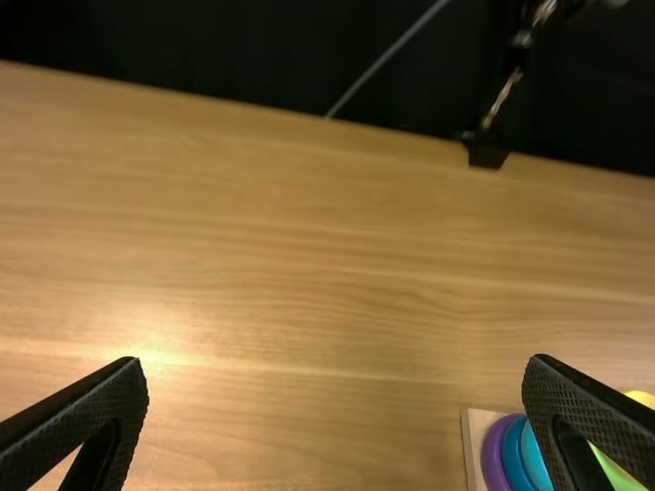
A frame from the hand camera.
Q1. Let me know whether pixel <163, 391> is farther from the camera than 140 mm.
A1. Yes

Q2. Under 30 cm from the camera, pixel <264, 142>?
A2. No

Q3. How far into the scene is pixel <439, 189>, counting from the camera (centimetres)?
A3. 50.9 cm

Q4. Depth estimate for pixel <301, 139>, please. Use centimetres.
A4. 51.5 cm

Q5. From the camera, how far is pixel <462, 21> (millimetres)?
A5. 515 mm

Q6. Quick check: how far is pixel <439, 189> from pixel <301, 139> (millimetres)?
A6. 188 mm

